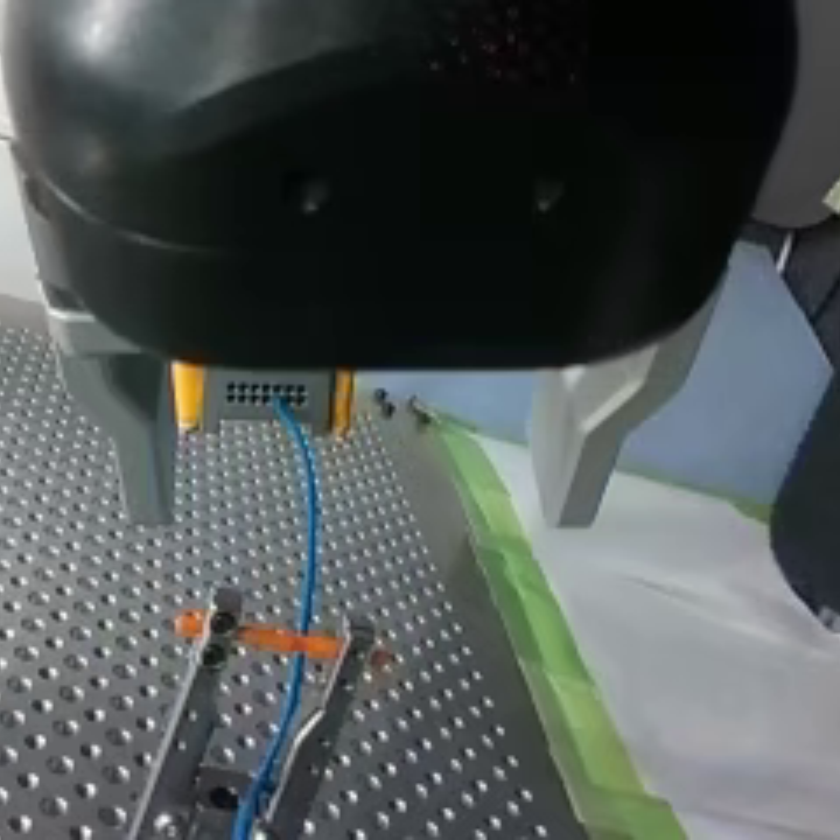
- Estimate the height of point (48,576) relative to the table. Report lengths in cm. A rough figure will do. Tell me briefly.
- Its height is 0cm.
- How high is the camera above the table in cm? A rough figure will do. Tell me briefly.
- The camera is at 26cm.
